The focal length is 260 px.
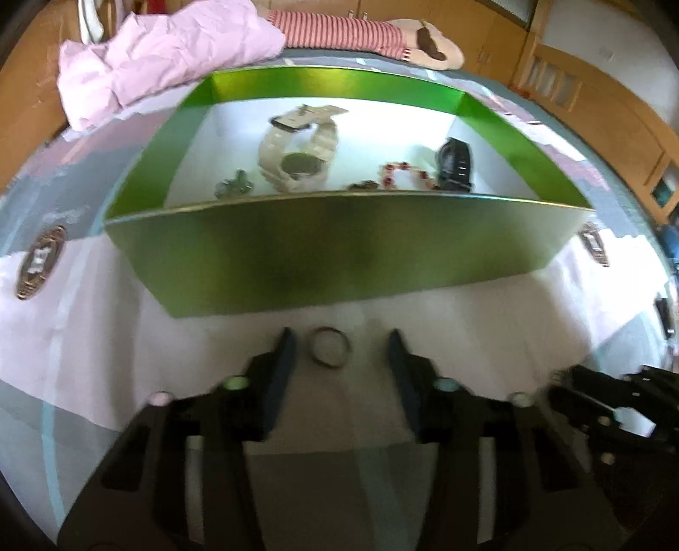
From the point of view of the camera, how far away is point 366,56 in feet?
2.12

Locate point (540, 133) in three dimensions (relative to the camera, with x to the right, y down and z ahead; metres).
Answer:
(0.529, -0.366, 0.460)

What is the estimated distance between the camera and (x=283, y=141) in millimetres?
138

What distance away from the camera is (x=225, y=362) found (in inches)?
4.37

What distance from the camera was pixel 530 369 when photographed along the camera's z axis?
12.4 centimetres

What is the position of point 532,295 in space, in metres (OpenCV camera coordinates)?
(0.143, 0.016, 0.157)

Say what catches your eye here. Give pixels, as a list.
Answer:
- plain ring (330,347)

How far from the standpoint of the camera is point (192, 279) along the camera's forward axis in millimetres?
92

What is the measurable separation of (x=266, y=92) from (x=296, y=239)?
200 mm

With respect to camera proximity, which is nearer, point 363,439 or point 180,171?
point 363,439

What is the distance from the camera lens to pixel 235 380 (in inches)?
3.09

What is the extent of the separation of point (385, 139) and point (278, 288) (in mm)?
215

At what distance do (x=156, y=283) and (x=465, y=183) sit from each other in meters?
0.20

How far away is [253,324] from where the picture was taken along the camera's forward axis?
0.12 meters

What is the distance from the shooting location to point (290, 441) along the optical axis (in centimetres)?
9.6

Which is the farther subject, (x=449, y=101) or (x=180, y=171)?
(x=449, y=101)

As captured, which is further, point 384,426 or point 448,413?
point 384,426

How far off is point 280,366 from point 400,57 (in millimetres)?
1032
